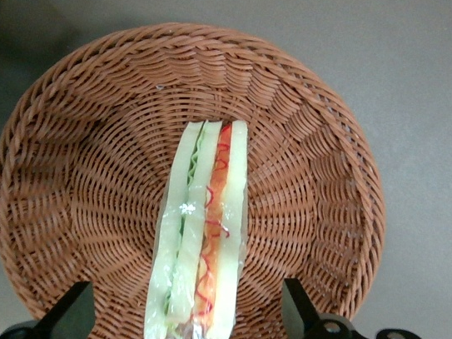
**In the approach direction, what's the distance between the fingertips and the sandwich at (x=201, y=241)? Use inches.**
~1.2 in

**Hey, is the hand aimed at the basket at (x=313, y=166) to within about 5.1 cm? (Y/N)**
N

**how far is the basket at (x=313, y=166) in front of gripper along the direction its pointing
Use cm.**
~10.5 cm

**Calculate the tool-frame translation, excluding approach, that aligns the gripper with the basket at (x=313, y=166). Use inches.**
right: 3.1 in, up: 1.8 in

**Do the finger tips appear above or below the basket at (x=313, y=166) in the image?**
below

